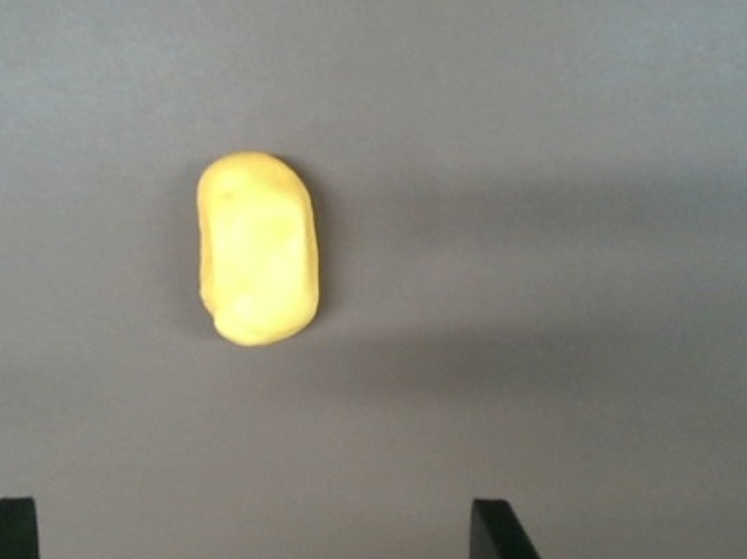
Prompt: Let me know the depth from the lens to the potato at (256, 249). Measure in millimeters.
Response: 331 mm

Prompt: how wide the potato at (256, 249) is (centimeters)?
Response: 5.4 cm

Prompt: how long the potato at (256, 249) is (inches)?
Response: 3.5 in

